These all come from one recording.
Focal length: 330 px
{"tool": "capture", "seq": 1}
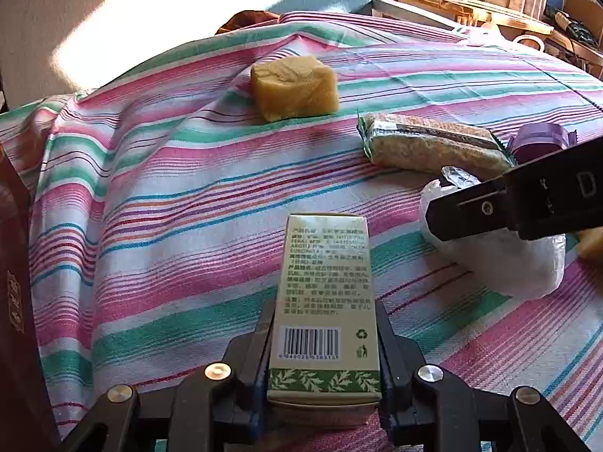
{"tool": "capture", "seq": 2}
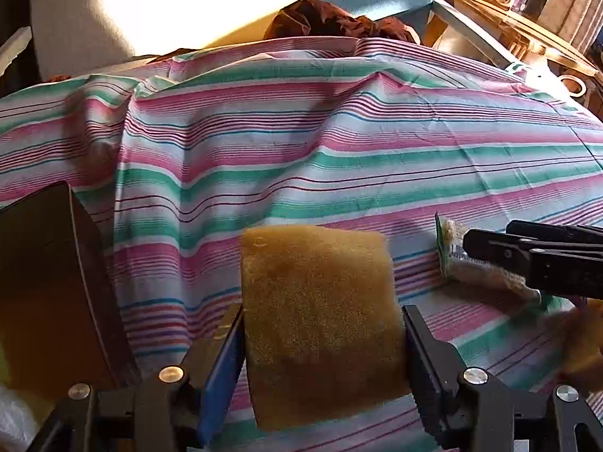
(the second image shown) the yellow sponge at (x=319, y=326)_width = 53 millimeters
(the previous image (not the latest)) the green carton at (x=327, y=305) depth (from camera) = 96 millimeters
